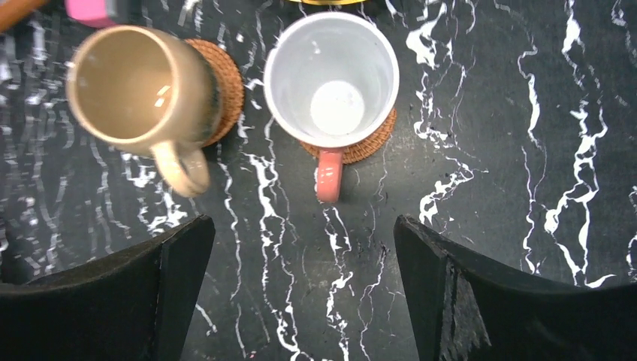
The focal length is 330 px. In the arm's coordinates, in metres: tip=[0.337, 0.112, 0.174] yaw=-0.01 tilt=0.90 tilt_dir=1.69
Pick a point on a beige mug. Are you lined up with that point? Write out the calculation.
Beige mug: at (144, 97)
Going straight down, the gripper lands at: (336, 205)
Error right in the picture ≈ -0.167 m
Error up in the picture ≈ 0.098 m
Picture right, in the arm's axes = (cos(yaw), sin(yaw)) = (cos(-0.01), sin(-0.01)) = (1.000, -0.010)
Picture up, in the arm's axes = (-sin(yaw), cos(yaw)) = (0.010, 1.000)
Move = error right × picture right + error up × picture up = -0.167 × (1.000, -0.010) + 0.098 × (0.010, 1.000) = (-0.166, 0.100) m
Goal = tip + move = (0.337, 0.112) + (-0.166, 0.100) = (0.171, 0.212) m
Length of the move = √((-0.166)² + 0.100²) = 0.194 m
Lined up (within 0.02 m)? 0.194 ≥ 0.02, so no
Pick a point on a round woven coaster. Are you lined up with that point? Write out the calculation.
Round woven coaster: at (221, 63)
Going straight down, the gripper lands at: (336, 205)
Error right in the picture ≈ -0.108 m
Error up in the picture ≈ 0.138 m
Picture right, in the arm's axes = (cos(yaw), sin(yaw)) = (cos(-0.01), sin(-0.01)) = (1.000, -0.010)
Picture up, in the arm's axes = (-sin(yaw), cos(yaw)) = (0.010, 1.000)
Move = error right × picture right + error up × picture up = -0.108 × (1.000, -0.010) + 0.138 × (0.010, 1.000) = (-0.107, 0.139) m
Goal = tip + move = (0.337, 0.112) + (-0.107, 0.139) = (0.230, 0.251) m
Length of the move = √((-0.107)² + 0.139²) = 0.175 m
Lined up (within 0.02 m)? 0.175 ≥ 0.02, so no
